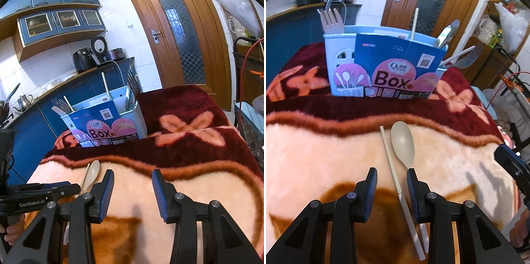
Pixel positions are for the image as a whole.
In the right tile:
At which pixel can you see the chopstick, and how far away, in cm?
(393, 173), 13.4 cm

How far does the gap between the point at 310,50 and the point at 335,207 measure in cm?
44.2

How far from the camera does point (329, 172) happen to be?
119 millimetres

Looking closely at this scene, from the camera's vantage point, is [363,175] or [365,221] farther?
[363,175]

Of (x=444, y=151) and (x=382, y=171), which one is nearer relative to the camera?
(x=382, y=171)

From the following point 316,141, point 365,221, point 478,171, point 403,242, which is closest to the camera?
point 365,221

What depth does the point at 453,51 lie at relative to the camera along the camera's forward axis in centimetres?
112.3

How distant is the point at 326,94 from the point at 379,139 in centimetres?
12.1

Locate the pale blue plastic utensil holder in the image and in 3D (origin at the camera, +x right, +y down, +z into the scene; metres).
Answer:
(383, 61), at (-0.017, -0.093, 0.145)

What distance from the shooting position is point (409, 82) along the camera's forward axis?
184 mm

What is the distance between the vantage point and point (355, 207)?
0.067 m

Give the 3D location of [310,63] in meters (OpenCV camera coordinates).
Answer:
(-0.212, -0.175, 0.221)

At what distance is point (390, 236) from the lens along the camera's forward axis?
0.316 ft

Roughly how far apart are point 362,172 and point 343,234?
89mm

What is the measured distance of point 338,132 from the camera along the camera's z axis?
147 millimetres

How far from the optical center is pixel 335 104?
16.9 centimetres

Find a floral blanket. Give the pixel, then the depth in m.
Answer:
(294, 154), 0.115 m

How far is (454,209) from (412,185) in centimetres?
3.8

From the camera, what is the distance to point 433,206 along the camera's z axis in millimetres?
67

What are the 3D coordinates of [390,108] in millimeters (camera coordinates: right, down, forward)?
(-12, -37, 191)
